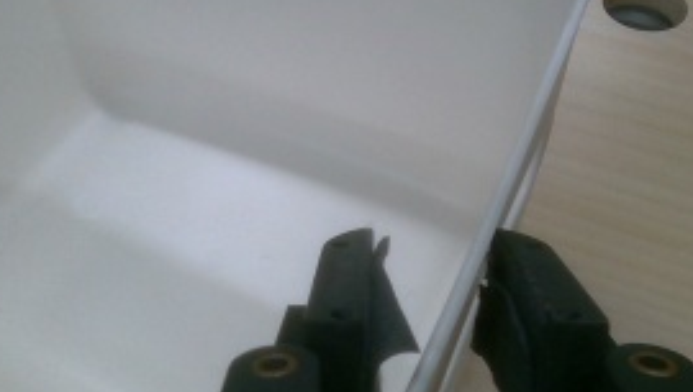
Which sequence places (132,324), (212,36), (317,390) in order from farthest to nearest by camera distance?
(212,36)
(132,324)
(317,390)

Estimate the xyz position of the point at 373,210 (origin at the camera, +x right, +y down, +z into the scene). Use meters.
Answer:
(0.013, 0.008, 0.263)

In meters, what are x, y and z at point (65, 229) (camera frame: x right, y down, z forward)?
(-0.132, 0.016, 0.271)

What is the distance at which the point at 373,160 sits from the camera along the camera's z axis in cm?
26.6

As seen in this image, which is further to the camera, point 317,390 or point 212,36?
point 212,36

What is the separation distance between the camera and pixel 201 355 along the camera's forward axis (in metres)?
0.228

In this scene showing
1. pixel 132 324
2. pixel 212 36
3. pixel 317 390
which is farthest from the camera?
pixel 212 36

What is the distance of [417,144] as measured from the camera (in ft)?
0.831

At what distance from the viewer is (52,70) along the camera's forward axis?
288 millimetres

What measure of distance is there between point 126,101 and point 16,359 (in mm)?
138

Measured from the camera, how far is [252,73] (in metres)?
0.268

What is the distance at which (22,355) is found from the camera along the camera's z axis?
234 millimetres

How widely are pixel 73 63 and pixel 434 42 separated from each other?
0.187 meters

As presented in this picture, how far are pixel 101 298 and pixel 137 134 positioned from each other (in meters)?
0.096

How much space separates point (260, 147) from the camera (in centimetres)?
28.6

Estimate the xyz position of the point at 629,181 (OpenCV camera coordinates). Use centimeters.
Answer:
(13.6, -0.7, 25.9)

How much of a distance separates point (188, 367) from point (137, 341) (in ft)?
0.086

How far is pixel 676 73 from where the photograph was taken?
29.5 centimetres

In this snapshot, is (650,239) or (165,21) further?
(165,21)

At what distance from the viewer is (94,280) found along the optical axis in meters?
0.253

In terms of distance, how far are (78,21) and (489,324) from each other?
269 mm

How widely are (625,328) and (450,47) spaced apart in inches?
5.29
